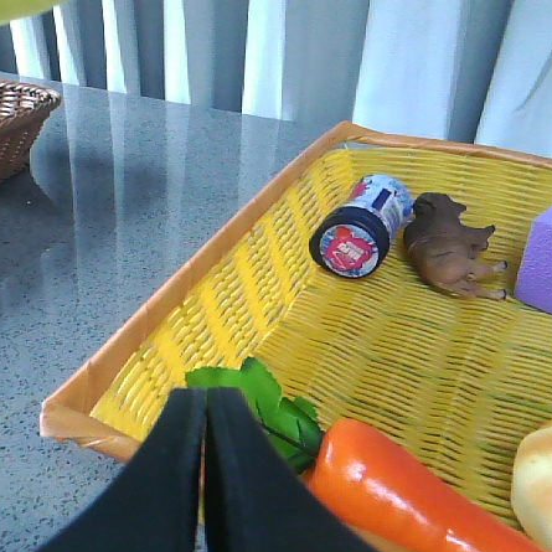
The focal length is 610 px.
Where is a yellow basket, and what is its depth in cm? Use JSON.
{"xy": [458, 377], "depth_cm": 34.4}
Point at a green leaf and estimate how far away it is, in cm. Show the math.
Position in the image: (289, 421)
Edge pixels: (217, 367), (318, 447)
Size in the image = sqrt((318 - 217)**2 + (447 - 367)**2) = 129 px
Real size ~ 5.7 cm
Depth = focal length * real size / size in the image = 610 * 5.7 / 129 = 27.0 cm
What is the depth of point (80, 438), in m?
0.22
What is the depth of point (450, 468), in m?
0.29
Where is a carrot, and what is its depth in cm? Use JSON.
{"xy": [366, 478], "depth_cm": 23.2}
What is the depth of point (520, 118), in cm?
60.6
